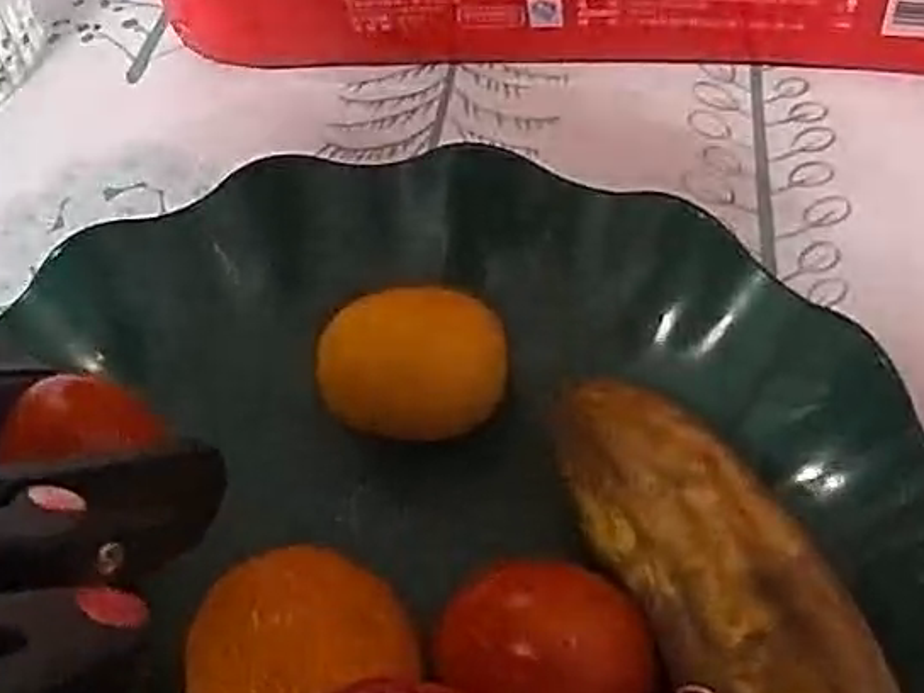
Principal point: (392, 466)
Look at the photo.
Prompt: Using the camera axes x right, y down, z forward, what are the x, y, z coordinates of the small yellow citrus in cm?
Response: (0.2, -2.5, 19.4)

Prompt: Suppose the camera sits at the origin with axes x right, y down, z forward. Where, in cm, is the brown banana?
Response: (5.2, 2.6, 14.5)

